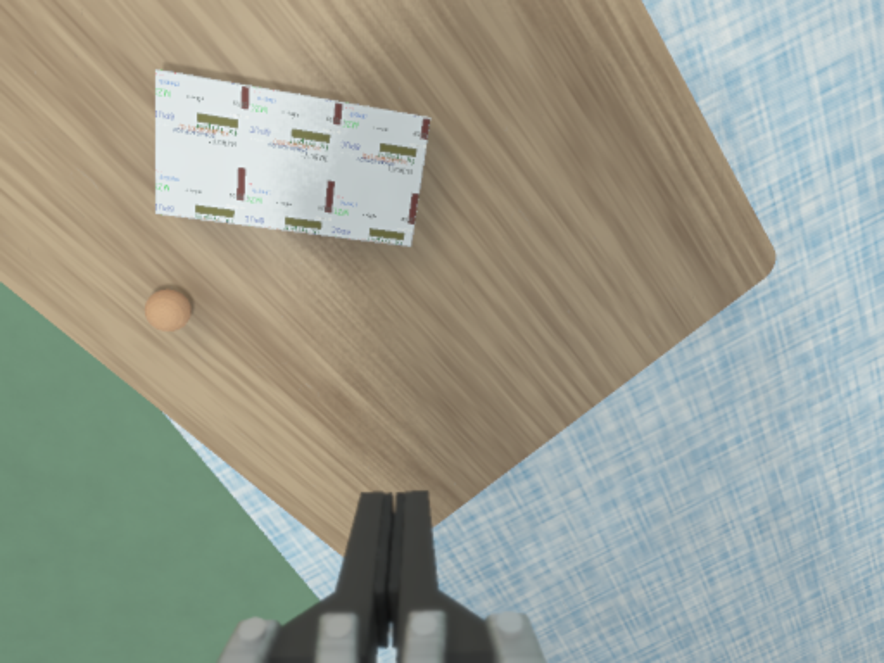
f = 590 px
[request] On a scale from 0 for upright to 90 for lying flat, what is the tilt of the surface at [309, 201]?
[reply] 90°
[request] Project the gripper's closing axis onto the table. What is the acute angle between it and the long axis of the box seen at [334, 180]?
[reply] 10°
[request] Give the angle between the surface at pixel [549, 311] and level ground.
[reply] 0°
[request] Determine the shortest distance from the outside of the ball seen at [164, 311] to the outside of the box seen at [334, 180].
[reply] 5.1 centimeters
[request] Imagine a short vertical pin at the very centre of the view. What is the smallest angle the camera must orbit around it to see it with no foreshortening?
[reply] 67°
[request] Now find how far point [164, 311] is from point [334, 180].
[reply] 13.6 centimeters
